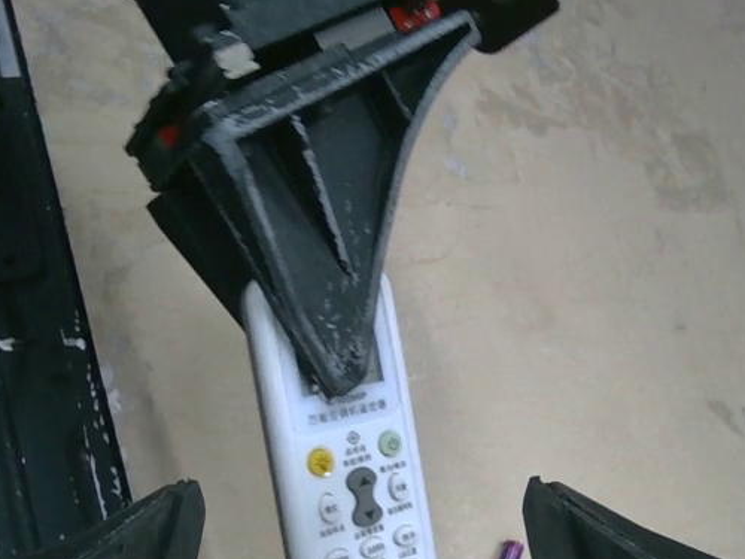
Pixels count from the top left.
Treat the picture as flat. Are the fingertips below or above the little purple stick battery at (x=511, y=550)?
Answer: Above.
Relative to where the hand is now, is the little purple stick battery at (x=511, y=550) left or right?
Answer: right
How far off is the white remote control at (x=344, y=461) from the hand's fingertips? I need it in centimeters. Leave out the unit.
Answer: 5.1
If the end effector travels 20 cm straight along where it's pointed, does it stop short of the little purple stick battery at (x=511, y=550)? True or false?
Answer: False.
